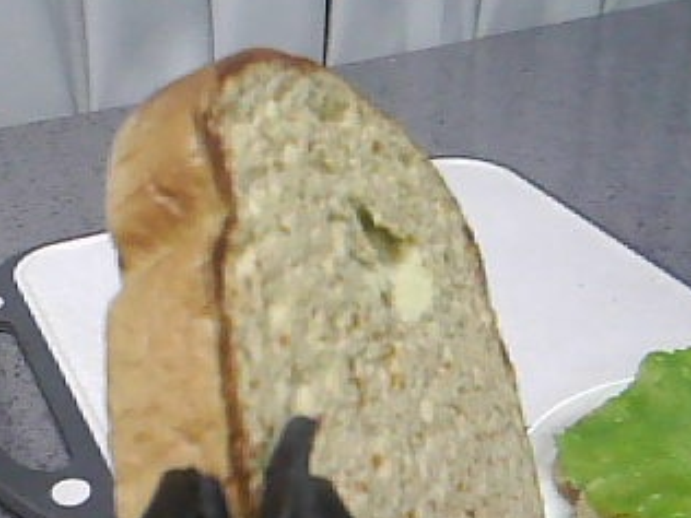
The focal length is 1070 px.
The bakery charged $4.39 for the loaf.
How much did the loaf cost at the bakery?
$4.39
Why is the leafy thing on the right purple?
It isn't purple; the leafy thing on the right is bright green.
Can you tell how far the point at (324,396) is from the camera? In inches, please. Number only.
5.5
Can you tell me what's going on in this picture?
A piece of brown-crusted bread is held up by dark gripper fingers over a white cutting board on a grey speckled counter, with something leafy and green off to the right.
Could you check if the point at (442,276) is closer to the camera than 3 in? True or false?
False.
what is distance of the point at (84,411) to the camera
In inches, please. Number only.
17.6
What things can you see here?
Bread, green lettuce, a white cutting board, dark gripper fingers, a grey countertop
